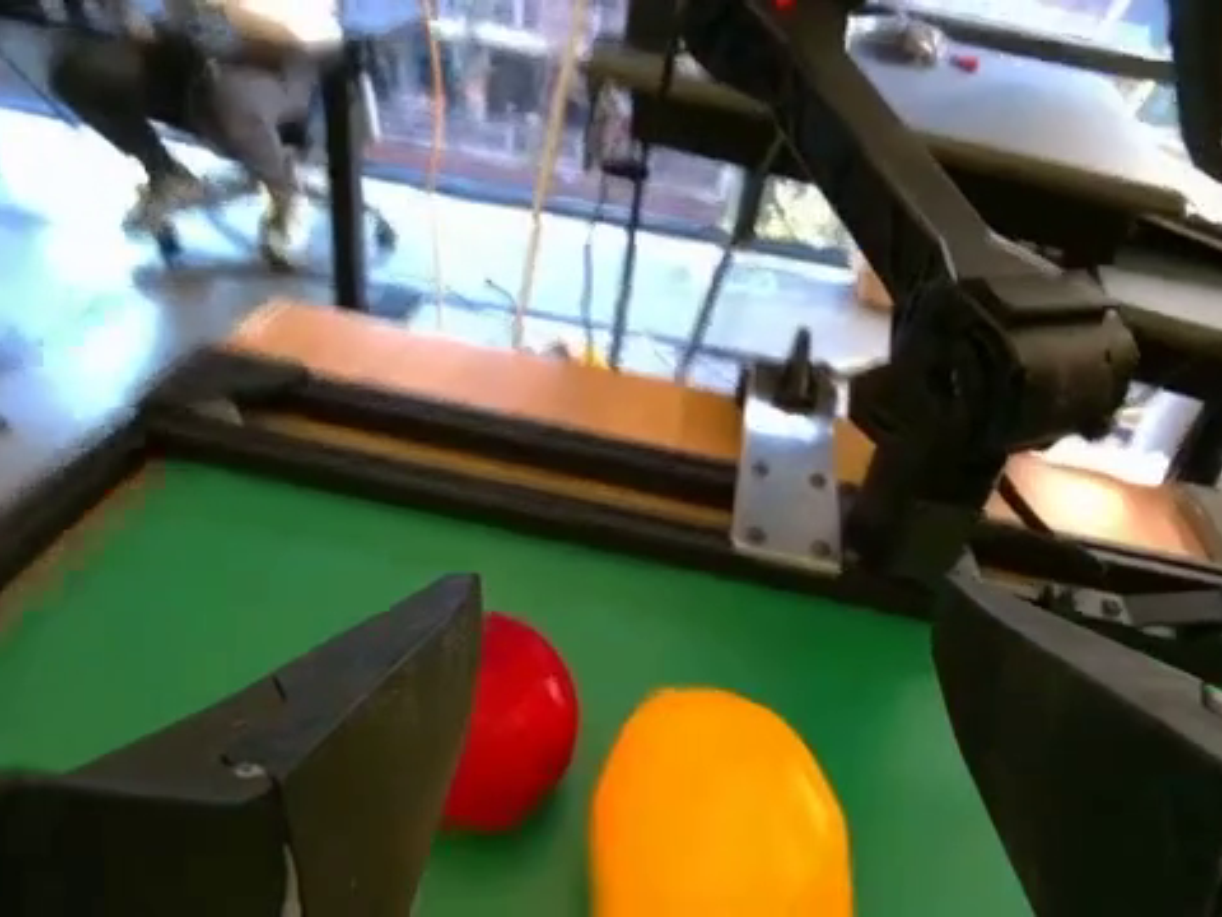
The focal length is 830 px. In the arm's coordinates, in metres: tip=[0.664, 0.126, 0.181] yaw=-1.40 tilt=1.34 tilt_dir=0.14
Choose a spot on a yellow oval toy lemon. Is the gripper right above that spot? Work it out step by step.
Yellow oval toy lemon: at (716, 816)
Going straight down, the gripper lands: below the picture
Offset right in the picture ≈ 0.026 m
Offset up in the picture ≈ 0.049 m
Picture right, in the arm's axes = (cos(yaw), sin(yaw)) = (cos(-1.40), sin(-1.40)) = (0.170, -0.985)
Picture up, in the arm's axes = (-sin(yaw), cos(yaw)) = (0.985, 0.170)
Move = offset right * picture right + offset up * picture up = 0.026 * (0.170, -0.985) + 0.049 * (0.985, 0.170) = (0.053, -0.017) m
New position = tip + move = (0.664, 0.126) + (0.053, -0.017) = (0.717, 0.109) m
Distance to move = sqrt(0.053^2 + (-0.017)^2) = 0.056 m
Lined up (within 0.02 m)? 0.056 >= 0.02, so no
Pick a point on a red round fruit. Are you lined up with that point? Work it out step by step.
Red round fruit: at (523, 714)
Going straight down, the gripper lands: below the picture
Offset right in the picture ≈ -0.029 m
Offset up in the picture ≈ 0.085 m
Picture right, in the arm's axes = (cos(yaw), sin(yaw)) = (cos(-1.40), sin(-1.40)) = (0.170, -0.985)
Picture up, in the arm's axes = (-sin(yaw), cos(yaw)) = (0.985, 0.170)
Move = offset right * picture right + offset up * picture up = -0.029 * (0.170, -0.985) + 0.085 * (0.985, 0.170) = (0.079, 0.043) m
New position = tip + move = (0.664, 0.126) + (0.079, 0.043) = (0.743, 0.169) m
Distance to move = sqrt(0.079^2 + 0.043^2) = 0.090 m
Lined up (within 0.02 m)? 0.090 >= 0.02, so no
